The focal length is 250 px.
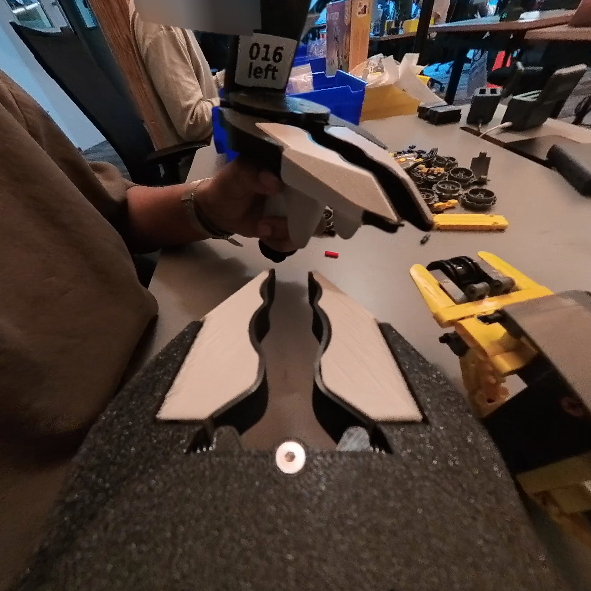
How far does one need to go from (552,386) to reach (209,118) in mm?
1094

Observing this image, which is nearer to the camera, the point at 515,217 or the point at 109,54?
the point at 515,217

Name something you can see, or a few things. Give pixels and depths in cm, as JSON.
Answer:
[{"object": "red pin", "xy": [331, 254], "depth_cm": 29.3}, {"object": "yellow beam", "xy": [470, 221], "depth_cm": 30.1}, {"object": "model", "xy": [476, 324], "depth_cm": 13.1}]

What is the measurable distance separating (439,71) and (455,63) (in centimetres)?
230.4

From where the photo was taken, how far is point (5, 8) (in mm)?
2679

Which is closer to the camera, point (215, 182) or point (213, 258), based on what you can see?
point (215, 182)

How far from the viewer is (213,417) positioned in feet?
0.207

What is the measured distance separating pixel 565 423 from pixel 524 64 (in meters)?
3.067

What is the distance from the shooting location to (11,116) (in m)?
0.188

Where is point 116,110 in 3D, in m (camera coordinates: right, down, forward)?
(-0.714, -0.735, 1.006)

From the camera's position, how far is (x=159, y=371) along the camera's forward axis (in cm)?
7.5

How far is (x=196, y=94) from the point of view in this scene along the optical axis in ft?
2.766

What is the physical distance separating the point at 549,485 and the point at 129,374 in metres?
0.277

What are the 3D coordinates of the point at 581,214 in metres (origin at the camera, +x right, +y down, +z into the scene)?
(0.340, -0.097, 0.302)

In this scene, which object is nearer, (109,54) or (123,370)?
(123,370)

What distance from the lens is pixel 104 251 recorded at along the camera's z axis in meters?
0.229

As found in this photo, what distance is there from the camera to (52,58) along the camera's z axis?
76.2 centimetres

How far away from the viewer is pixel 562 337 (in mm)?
61
